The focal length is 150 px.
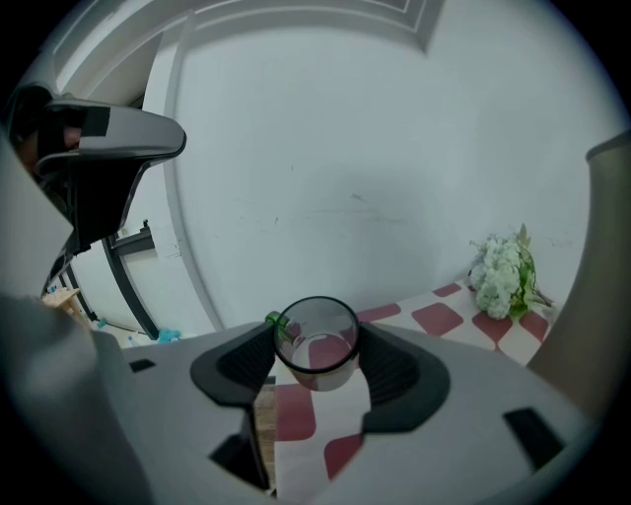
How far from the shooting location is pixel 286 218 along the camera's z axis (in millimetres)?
406

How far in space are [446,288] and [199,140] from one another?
0.736 metres

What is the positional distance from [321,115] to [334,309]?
46.2 centimetres

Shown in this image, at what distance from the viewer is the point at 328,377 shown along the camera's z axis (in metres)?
0.074

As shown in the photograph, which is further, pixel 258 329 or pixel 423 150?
pixel 423 150

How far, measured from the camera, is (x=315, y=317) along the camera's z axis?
0.105 metres

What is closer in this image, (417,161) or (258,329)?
(258,329)

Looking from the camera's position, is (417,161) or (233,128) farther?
(417,161)

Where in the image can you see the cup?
[316, 342]

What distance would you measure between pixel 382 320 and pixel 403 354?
0.658 ft

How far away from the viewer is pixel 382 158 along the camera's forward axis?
37.4 centimetres

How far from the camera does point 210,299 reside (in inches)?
17.95

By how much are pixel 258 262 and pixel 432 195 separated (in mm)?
627

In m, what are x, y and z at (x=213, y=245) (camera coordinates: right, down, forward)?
(-0.318, -0.019, 0.403)

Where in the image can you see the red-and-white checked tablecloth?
[297, 415]

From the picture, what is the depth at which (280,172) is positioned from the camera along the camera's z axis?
0.363 meters

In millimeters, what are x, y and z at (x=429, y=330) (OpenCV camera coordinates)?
(176, 125, 183)

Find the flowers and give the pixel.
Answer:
[505,271]

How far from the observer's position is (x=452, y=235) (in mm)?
483

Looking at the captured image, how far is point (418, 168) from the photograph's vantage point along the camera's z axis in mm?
391
